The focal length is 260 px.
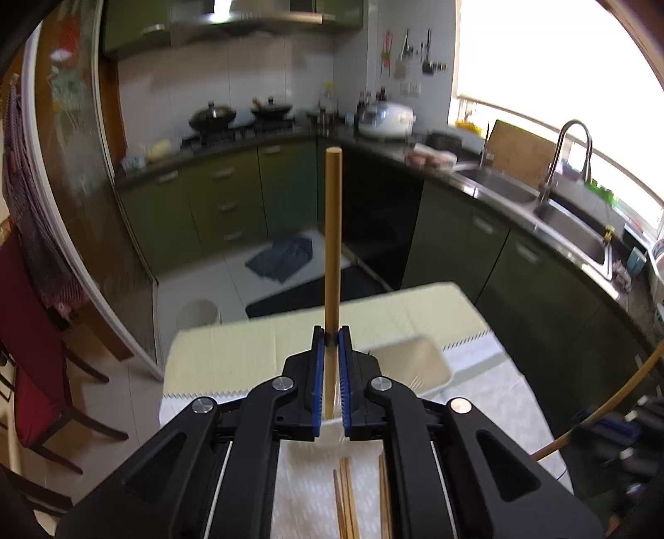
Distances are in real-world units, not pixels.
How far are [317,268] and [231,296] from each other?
592mm

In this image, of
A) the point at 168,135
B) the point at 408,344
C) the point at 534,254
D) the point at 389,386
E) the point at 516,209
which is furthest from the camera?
the point at 168,135

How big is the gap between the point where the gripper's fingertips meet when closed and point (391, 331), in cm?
33.0

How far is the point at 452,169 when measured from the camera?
93.1cm

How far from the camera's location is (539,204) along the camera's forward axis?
0.76 meters

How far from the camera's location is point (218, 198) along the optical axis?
140.5cm

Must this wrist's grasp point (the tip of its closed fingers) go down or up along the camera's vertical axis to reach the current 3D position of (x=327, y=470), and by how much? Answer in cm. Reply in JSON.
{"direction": "down", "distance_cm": 22.5}

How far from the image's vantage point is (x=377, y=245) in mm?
1382

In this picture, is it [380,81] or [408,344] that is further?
[380,81]

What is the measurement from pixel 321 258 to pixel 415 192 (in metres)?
0.92

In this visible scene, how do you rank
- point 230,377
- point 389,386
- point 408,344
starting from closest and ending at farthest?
point 389,386 < point 408,344 < point 230,377

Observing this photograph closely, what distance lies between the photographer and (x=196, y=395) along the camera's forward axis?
1.085 ft

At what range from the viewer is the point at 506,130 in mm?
921

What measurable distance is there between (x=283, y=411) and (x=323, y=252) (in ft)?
5.79

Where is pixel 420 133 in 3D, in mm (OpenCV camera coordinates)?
(590, -903, 1410)

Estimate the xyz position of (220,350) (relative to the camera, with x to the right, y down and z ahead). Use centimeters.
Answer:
(-19.0, 13.6, 39.8)

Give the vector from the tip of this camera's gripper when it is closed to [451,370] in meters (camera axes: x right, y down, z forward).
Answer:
(0.116, 0.059, 0.080)

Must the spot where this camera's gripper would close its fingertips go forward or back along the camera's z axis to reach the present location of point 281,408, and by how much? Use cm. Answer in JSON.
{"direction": "back", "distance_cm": 5.8}

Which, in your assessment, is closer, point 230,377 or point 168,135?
point 230,377

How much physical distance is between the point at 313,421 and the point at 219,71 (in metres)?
2.07

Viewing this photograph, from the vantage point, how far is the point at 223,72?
129.1 centimetres

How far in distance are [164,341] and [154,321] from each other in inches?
5.48

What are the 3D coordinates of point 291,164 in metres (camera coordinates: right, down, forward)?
(-0.243, -0.691, 1.524)

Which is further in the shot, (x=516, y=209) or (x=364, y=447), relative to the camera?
(x=516, y=209)

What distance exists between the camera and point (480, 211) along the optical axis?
2.437 ft

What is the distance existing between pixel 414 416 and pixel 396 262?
1.27 metres

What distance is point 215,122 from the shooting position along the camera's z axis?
4.102 ft
